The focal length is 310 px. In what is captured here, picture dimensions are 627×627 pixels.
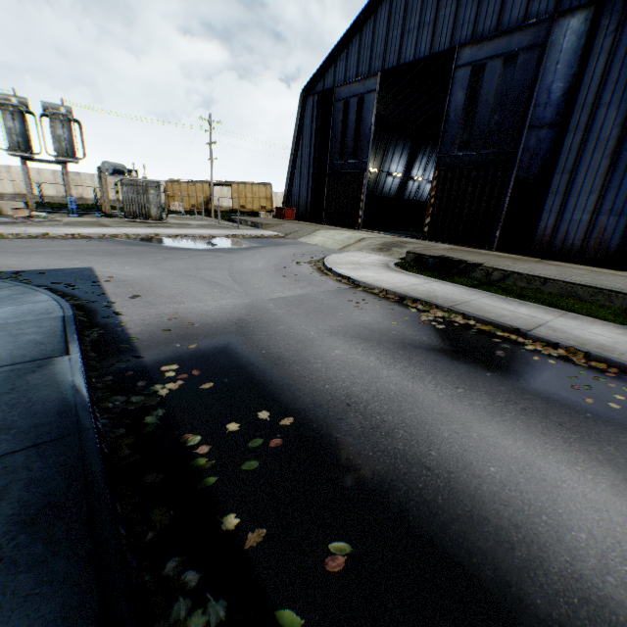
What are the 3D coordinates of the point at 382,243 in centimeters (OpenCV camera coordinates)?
(396, -402, 1798)

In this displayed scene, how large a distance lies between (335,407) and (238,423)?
1232 millimetres

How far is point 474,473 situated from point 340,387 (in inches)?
74.8

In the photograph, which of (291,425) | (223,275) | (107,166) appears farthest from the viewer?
(107,166)

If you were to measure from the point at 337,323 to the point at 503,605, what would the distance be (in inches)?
203

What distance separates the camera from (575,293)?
10.1 meters

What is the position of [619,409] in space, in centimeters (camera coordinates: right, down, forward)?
(443, 138, 453)

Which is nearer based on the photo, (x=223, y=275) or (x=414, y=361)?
(x=414, y=361)

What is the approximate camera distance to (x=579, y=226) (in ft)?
47.9

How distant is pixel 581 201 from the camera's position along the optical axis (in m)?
14.4

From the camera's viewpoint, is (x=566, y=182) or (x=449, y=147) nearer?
(x=566, y=182)

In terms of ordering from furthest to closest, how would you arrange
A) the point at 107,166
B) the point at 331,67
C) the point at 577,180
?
the point at 331,67
the point at 107,166
the point at 577,180

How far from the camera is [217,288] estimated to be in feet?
28.9

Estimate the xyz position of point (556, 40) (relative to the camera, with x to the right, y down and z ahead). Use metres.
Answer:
(11.05, -12.38, 14.23)

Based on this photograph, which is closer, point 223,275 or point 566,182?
point 223,275

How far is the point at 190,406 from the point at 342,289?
6.67 m

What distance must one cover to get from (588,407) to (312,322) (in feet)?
15.6

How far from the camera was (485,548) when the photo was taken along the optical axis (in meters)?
2.48

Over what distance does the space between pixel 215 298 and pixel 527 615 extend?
7.45m

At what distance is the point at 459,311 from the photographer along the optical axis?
786 centimetres

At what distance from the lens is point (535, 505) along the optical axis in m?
2.89

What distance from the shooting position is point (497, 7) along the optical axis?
51.9 feet

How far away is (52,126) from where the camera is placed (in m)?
20.5
